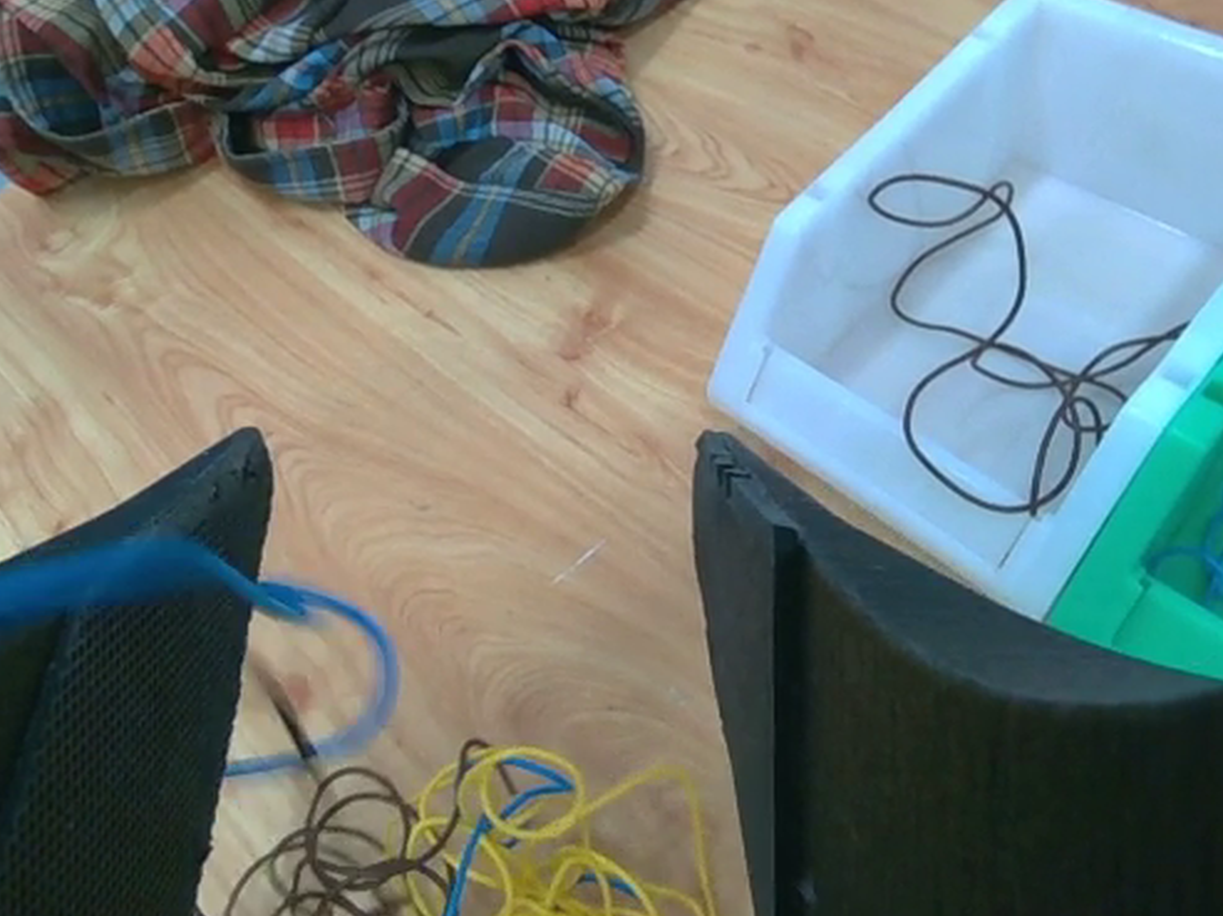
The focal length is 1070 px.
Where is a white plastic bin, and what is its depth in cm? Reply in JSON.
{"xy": [1182, 147], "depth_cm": 35.8}
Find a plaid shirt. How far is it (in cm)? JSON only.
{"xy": [341, 23], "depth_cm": 46.2}
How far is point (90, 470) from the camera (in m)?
0.43
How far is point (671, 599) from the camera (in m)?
0.35
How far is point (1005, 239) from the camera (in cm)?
39.7
